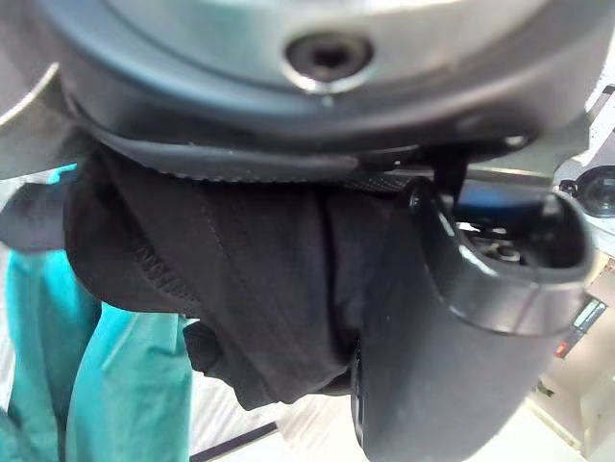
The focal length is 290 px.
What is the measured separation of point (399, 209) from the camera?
0.202 ft

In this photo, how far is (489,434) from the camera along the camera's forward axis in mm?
63

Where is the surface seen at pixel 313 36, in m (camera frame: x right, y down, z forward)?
(-0.001, -0.028, 0.038)

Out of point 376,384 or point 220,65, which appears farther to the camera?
point 376,384

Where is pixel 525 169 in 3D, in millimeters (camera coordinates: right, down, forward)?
(37, -14, 51)

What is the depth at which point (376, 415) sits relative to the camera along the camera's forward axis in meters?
0.07

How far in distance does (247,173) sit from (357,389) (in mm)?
67

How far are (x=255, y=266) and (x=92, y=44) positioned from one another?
0.05m

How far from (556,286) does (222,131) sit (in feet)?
0.19

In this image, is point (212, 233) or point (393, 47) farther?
point (212, 233)

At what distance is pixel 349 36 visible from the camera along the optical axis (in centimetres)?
3.8

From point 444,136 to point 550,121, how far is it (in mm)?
17

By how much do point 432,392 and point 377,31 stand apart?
62 millimetres

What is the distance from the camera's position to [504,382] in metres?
0.05

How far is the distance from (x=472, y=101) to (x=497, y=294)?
29 millimetres

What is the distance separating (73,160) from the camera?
7.7cm

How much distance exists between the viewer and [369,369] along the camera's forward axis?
2.90 inches

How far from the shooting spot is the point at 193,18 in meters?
0.04

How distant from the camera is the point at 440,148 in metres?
0.06

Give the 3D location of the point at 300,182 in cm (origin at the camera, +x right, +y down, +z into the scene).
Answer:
(-0.5, -1.6, 7.2)
